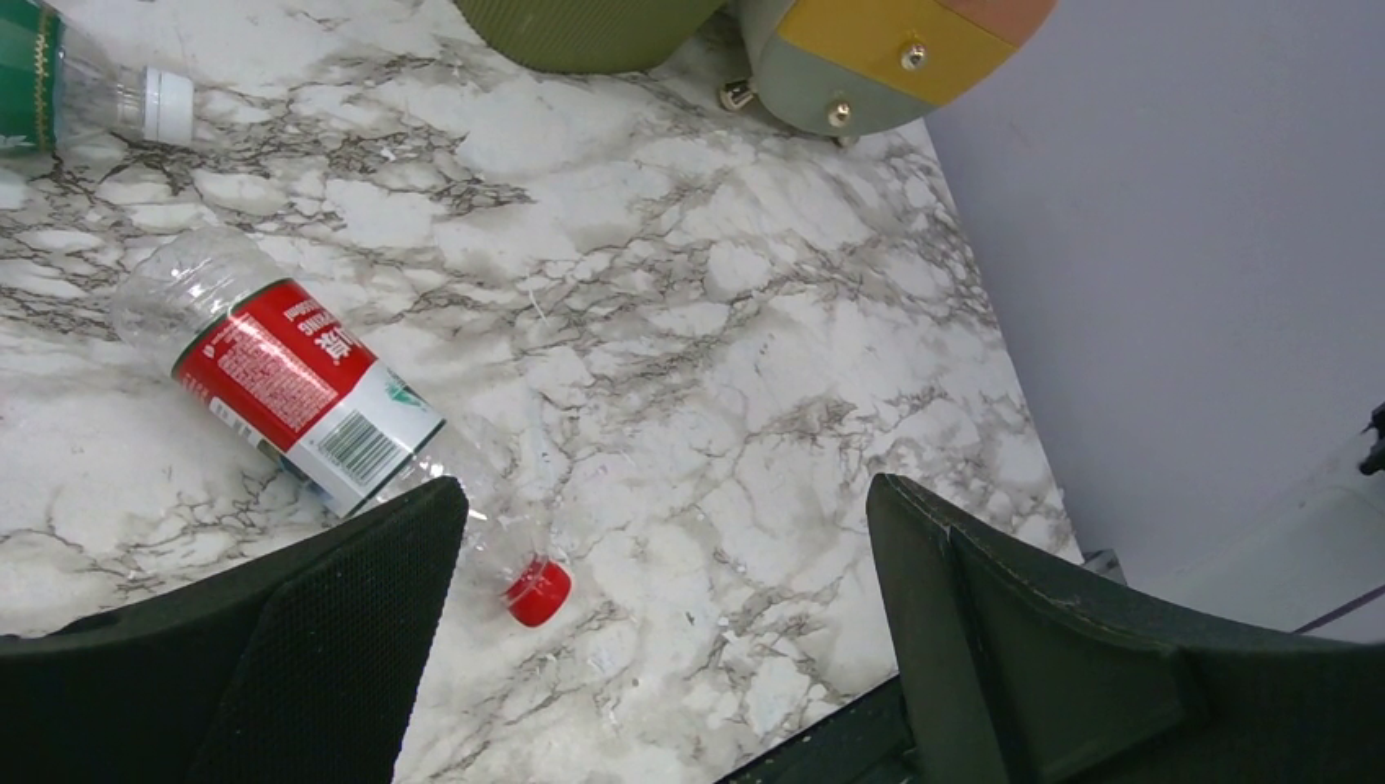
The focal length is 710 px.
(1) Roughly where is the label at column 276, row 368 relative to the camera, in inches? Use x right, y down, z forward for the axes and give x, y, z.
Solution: (-6.7, -0.5, 11.1)
